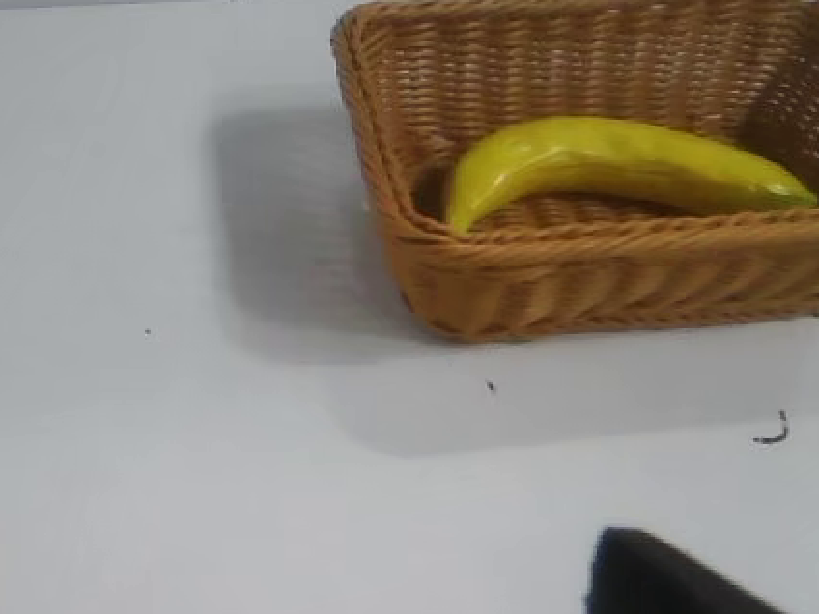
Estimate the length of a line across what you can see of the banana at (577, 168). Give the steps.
True size ≈ 14.2 cm
Edge pixels: (453, 178), (756, 156)
Size in pixels = √((756 − 453)² + (178 − 156)²) = 304 px
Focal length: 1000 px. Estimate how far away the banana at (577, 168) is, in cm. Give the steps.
Depth = focal length × true size / size in pixels = 1000 × 14.2 / 304 = 46.7 cm
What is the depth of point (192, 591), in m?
0.36
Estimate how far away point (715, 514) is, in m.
0.39
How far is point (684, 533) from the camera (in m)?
0.38
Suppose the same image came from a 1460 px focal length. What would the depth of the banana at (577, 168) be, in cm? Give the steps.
Depth = focal length × true size / size in pixels = 1460 × 14.2 / 304 = 68.2 cm
